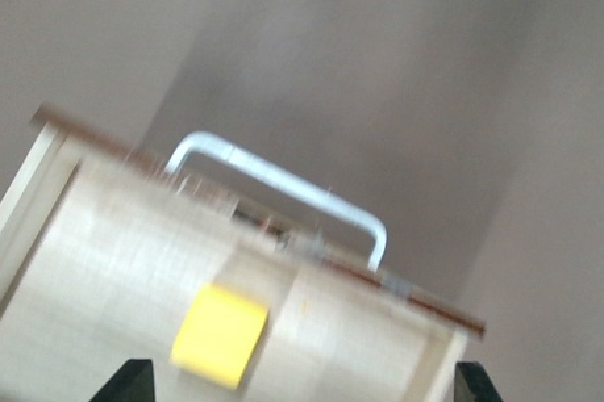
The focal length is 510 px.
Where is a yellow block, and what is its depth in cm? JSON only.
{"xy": [221, 329], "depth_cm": 36.3}
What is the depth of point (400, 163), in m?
0.52
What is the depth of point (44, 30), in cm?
49.7
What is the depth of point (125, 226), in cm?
37.9
